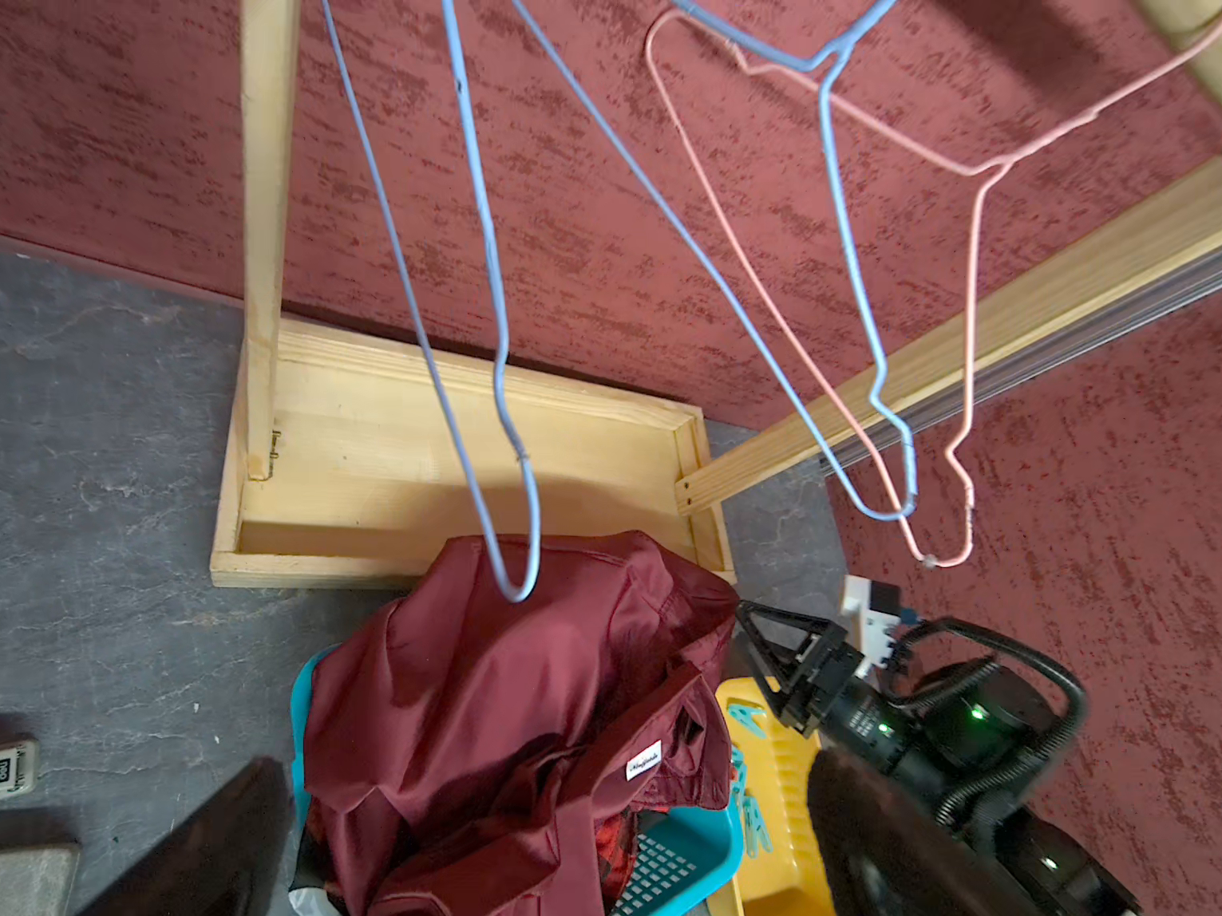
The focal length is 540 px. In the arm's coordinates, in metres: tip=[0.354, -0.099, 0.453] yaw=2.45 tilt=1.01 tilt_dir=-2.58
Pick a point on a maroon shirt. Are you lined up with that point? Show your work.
Maroon shirt: pixel (500, 723)
Going straight down, the gripper lands at: (337, 770)
Gap right in the picture ≈ 0.105 m
Gap up in the picture ≈ 0.027 m
Picture right, in the arm's axes = (cos(yaw), sin(yaw)) = (cos(2.45), sin(2.45)) = (-0.770, 0.638)
Picture up, in the arm's axes = (-sin(yaw), cos(yaw)) = (-0.638, -0.770)
Move = gap right × picture right + gap up × picture up = 0.105 × (-0.770, 0.638) + 0.027 × (-0.638, -0.770) = (-0.098, 0.046) m
New position = tip + move = (0.354, -0.099) + (-0.098, 0.046) = (0.256, -0.053) m
Distance to move = √((-0.098)² + 0.046²) = 0.108 m
Lined up (within 0.02 m)? 0.108 ≥ 0.02, so no
